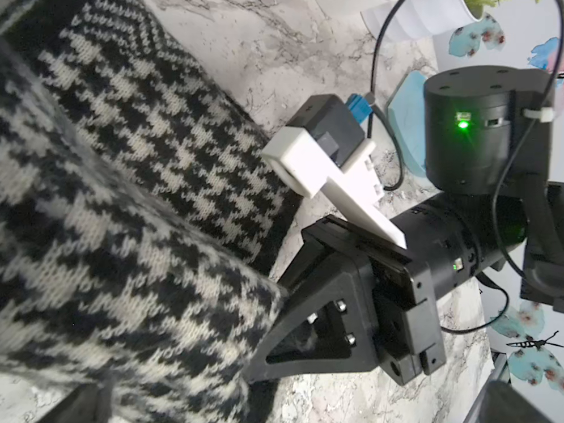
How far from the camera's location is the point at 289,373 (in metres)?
0.21

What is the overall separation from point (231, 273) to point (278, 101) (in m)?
0.21

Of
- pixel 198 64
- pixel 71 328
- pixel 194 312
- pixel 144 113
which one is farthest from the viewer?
pixel 198 64

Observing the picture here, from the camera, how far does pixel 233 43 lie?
0.997 ft

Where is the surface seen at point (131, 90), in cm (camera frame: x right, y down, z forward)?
(-9.0, -6.8, 22.4)

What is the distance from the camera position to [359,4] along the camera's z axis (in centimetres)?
38.3

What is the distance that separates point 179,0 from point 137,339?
0.751ft

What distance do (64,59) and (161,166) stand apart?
0.246 ft

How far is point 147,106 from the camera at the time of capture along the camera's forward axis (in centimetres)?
23.1

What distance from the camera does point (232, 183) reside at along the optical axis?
277 mm

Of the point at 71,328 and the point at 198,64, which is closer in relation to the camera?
the point at 71,328

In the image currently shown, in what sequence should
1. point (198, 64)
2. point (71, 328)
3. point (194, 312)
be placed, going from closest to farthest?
point (71, 328) < point (194, 312) < point (198, 64)

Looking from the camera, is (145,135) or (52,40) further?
(145,135)

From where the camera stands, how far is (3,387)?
182 millimetres

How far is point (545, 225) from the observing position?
0.643 feet

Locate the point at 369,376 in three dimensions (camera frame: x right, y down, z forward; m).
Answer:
(0.088, 0.154, 0.397)

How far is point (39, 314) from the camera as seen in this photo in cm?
11.9

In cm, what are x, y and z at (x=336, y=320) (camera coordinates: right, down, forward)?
(2.8, 5.2, 20.1)

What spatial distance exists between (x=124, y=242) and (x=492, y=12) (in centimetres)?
73.6

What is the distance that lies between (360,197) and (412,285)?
4.7 centimetres

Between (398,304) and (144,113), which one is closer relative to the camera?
(398,304)

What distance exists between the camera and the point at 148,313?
138 mm

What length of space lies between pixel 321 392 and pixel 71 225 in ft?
0.92
